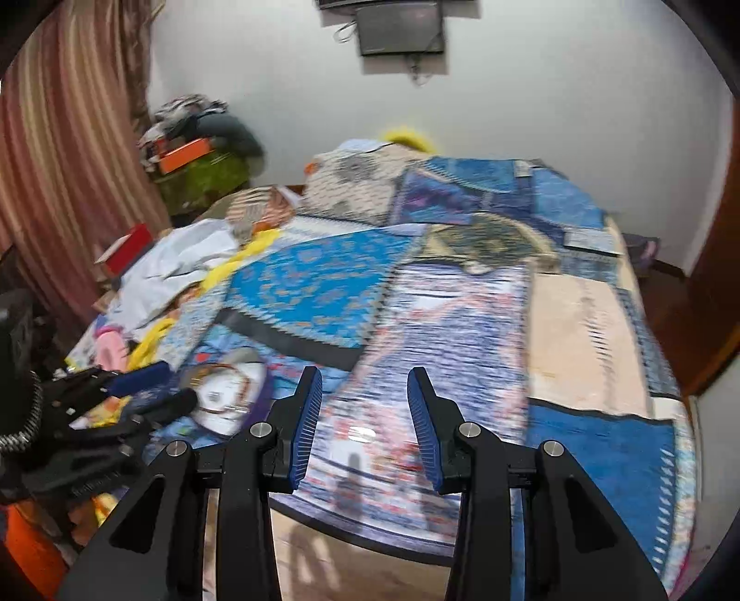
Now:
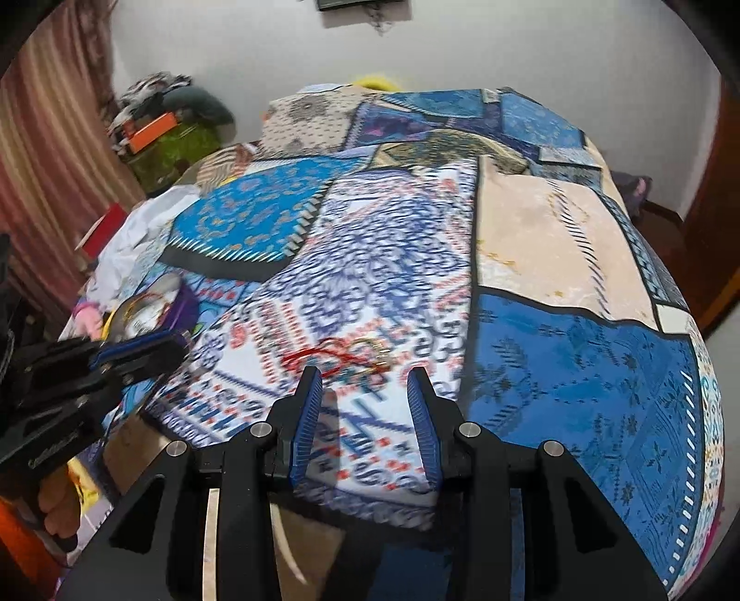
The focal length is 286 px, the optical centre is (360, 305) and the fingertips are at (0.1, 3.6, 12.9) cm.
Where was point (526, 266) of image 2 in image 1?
[562, 377]
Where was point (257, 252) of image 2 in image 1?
[330, 335]
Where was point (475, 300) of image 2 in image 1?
[529, 410]
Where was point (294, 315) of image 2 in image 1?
[395, 419]
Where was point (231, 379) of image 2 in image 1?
[343, 469]
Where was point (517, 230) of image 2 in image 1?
[557, 342]
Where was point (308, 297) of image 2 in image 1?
[406, 403]
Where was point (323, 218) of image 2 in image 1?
[391, 310]
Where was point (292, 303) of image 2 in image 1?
[394, 409]
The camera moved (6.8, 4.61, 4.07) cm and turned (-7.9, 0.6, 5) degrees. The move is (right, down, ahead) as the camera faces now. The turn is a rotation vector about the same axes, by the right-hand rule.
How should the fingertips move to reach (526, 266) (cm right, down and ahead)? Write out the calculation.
In image 1: (562, 377)
Lens distortion: too large to triangulate
Estimated depth ≈ 17.0 cm
Right of the camera ≈ 11.3 cm
Down from the camera ≈ -2.6 cm
Offset = (right, down, depth) - fingertips = (11.3, -2.6, 17.0) - (0.1, 3.6, 12.9) = (11.2, -6.2, 4.1) cm
Between the fingers? no
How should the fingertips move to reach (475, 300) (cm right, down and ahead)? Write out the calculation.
In image 1: (529, 410)
Lens distortion: too large to triangulate
Estimated depth ≈ 14.9 cm
Right of the camera ≈ 6.3 cm
Down from the camera ≈ -0.3 cm
Offset = (right, down, depth) - fingertips = (6.3, -0.3, 14.9) - (0.1, 3.6, 12.9) = (6.2, -3.9, 2.0) cm
Between the fingers? no
